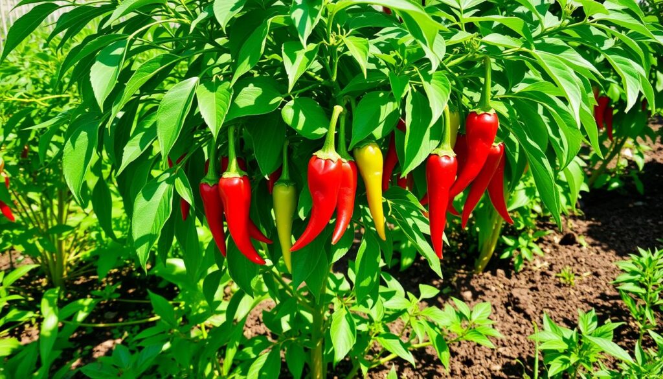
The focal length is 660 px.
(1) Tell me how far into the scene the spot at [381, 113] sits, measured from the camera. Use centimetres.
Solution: 57.4 cm
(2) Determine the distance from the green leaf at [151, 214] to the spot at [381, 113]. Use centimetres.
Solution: 22.3 cm
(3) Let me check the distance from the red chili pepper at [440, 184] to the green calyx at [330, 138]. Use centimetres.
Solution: 12.4 cm
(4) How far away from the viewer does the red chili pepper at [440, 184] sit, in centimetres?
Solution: 63.6 cm
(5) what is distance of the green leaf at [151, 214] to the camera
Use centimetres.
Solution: 59.1 cm
